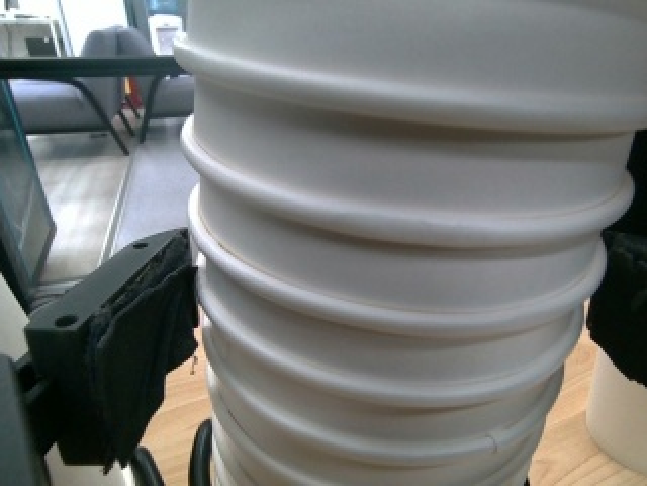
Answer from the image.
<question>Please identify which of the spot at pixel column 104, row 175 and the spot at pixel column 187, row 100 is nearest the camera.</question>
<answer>the spot at pixel column 104, row 175</answer>
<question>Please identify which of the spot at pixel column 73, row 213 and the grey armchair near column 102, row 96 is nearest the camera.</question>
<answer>the spot at pixel column 73, row 213</answer>
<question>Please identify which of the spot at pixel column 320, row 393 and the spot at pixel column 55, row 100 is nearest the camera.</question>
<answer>the spot at pixel column 320, row 393</answer>
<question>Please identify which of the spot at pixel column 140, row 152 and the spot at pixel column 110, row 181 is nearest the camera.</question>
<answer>the spot at pixel column 110, row 181</answer>
